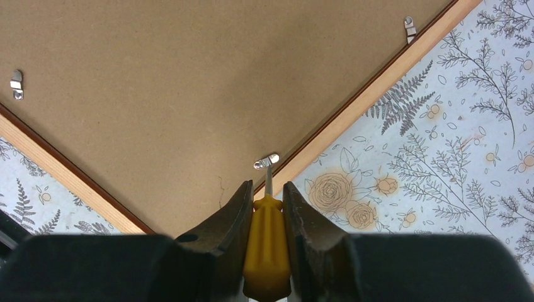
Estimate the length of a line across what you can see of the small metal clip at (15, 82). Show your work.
True span ≈ 2.3 cm
Endpoints: (15, 70), (17, 99)
Apparent span = √((17 − 15)² + (99 − 70)²) = 29 px
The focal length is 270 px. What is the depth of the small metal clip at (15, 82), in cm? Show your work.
Depth = focal length × true span ÷ apparent span = 270 × 2.3 ÷ 29 = 21.4 cm
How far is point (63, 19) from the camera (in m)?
0.210
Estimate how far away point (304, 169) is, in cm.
23.6
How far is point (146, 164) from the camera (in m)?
0.237
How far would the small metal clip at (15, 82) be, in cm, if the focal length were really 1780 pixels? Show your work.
Depth = focal length × true span ÷ apparent span = 1780 × 2.3 ÷ 29 = 141.2 cm
